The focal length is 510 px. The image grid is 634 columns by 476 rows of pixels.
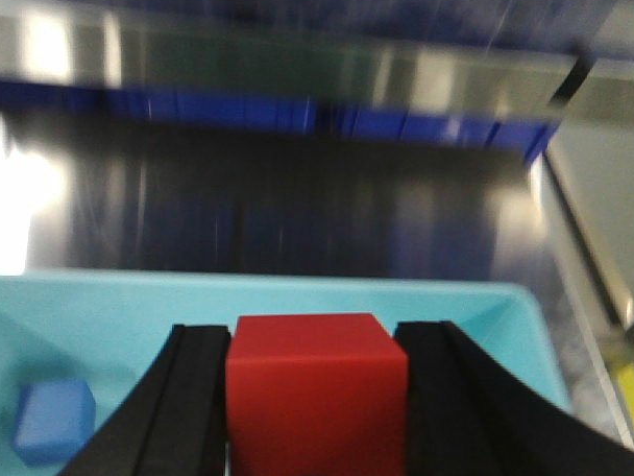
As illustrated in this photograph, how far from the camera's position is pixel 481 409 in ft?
0.268

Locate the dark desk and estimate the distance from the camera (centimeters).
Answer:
(291, 193), 46.8 centimeters

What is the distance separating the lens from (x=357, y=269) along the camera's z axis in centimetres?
42.9

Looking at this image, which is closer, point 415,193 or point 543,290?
point 543,290

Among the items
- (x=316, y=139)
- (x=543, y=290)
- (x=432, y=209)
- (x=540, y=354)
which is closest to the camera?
(x=540, y=354)

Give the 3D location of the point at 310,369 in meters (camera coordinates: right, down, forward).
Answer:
(-0.001, 0.024, 0.094)

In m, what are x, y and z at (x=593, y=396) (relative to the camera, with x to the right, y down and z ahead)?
(0.203, 0.116, 0.388)

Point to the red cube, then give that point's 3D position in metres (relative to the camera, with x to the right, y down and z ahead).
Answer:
(316, 403), at (0.000, 0.030, 0.096)

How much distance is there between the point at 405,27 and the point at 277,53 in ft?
0.432

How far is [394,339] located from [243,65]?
1.235ft

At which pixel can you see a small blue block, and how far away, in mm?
(53, 421), 290 mm

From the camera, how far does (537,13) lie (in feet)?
1.794

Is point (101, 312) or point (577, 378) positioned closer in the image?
point (101, 312)

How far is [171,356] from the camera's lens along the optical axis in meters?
0.096

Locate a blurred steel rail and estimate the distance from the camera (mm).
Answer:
(291,63), 434 mm

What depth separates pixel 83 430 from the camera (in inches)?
11.59

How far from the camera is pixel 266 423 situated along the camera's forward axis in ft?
0.314

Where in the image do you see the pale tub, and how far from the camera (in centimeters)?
(498, 309), 31.3 centimeters

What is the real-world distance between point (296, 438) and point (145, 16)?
0.418m

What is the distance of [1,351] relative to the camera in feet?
0.994

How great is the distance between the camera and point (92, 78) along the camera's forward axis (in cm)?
43.7

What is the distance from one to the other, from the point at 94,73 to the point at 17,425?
0.285 meters
